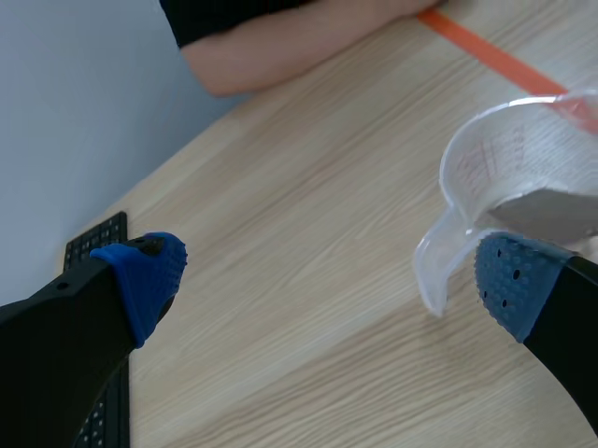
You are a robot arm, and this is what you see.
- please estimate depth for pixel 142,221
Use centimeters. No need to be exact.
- 52 cm
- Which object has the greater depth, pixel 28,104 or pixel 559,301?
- pixel 28,104
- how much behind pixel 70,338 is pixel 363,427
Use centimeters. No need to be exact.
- 20 cm
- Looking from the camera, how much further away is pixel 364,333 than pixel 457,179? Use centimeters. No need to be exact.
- 5 cm
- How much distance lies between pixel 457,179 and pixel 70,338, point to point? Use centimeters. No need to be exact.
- 24 cm
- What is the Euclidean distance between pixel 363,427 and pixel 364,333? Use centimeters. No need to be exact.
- 7 cm
